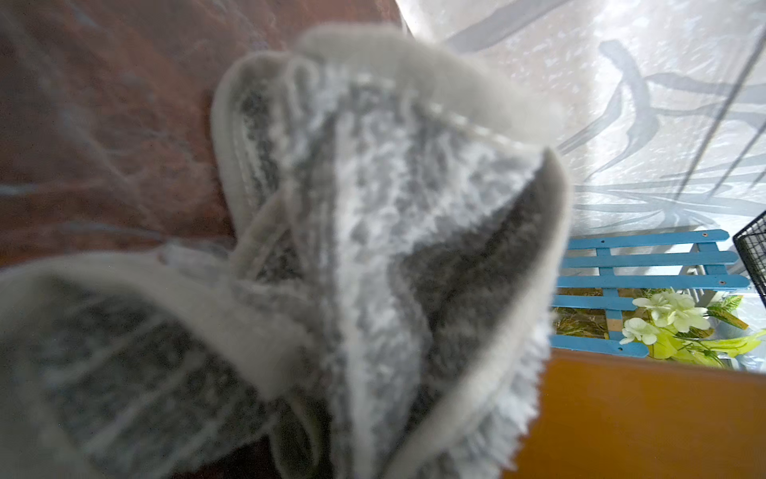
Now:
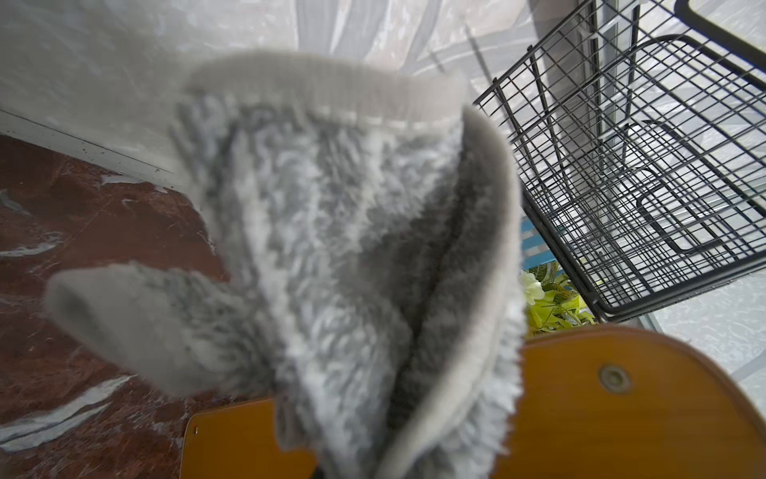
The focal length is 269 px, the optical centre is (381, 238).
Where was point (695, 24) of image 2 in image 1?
out of view
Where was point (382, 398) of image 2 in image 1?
moved
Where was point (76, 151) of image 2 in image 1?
out of view
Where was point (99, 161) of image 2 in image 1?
out of view
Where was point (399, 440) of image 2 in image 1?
on the gripper
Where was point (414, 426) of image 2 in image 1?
moved
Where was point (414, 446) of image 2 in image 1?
moved
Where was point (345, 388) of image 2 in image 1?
moved
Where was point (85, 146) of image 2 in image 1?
out of view
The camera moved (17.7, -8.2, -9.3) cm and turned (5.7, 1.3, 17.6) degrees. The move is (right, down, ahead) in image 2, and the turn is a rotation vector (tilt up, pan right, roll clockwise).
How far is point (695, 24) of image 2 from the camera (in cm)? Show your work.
Same point in image 1: out of view, so can't triangulate
Depth by eye ≈ 14.6 cm
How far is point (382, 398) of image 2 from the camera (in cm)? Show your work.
Same point in image 1: it moved, so can't triangulate
Depth by eye ≈ 6.0 cm
